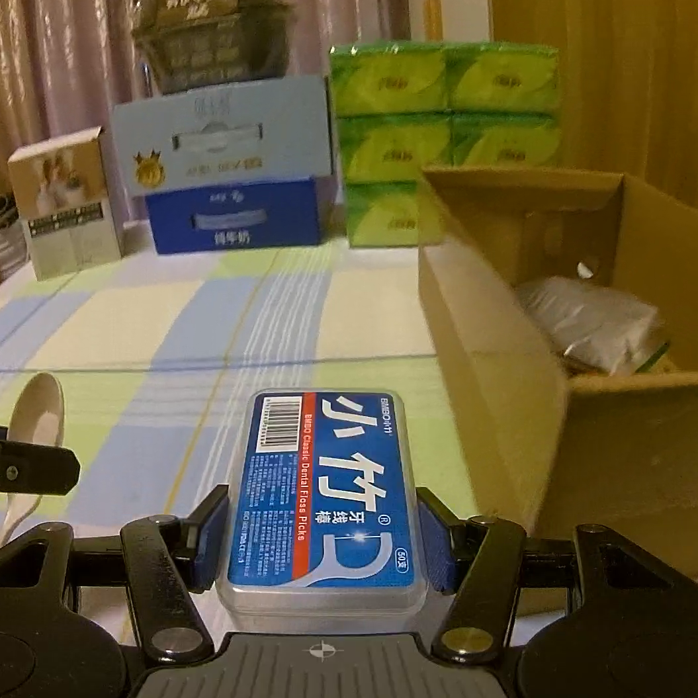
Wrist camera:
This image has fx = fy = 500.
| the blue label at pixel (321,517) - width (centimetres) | 4 |
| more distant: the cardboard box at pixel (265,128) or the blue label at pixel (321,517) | cardboard box |
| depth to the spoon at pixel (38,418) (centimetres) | 20 |
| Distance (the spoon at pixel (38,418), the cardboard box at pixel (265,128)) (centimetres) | 45 |
